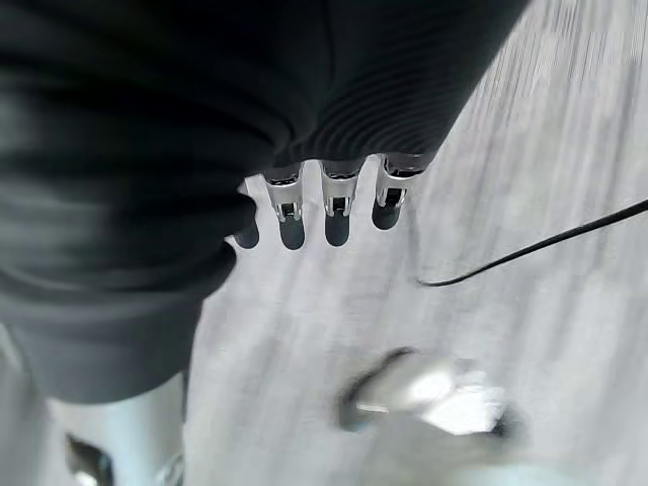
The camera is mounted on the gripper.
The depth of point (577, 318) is 24in.
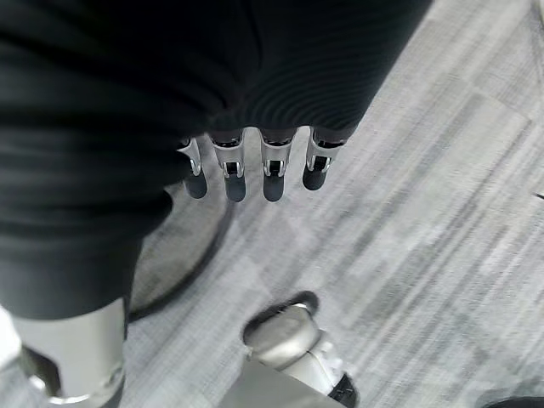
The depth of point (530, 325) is 23in.
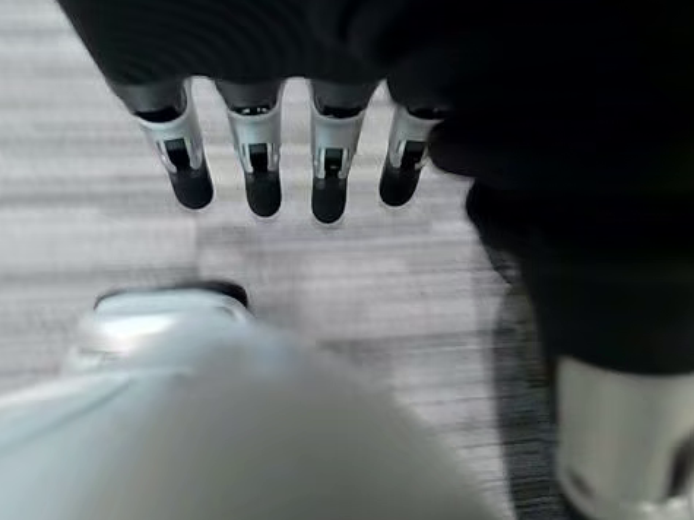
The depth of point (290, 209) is 25in.
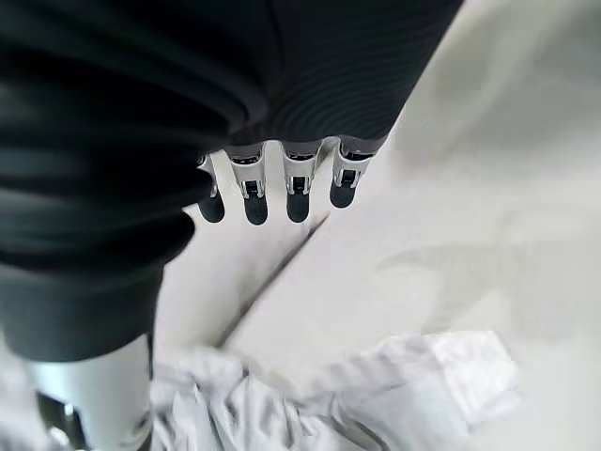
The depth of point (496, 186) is 12in.
